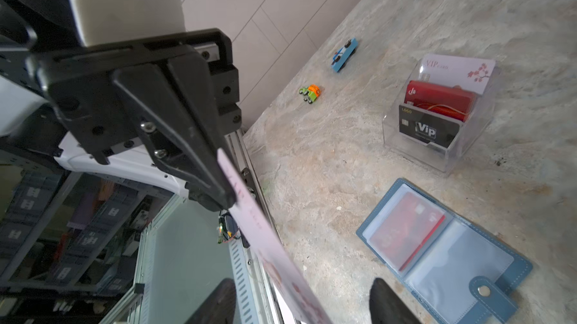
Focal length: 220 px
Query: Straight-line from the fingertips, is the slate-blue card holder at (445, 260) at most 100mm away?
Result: No
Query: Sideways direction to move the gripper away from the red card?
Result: Left
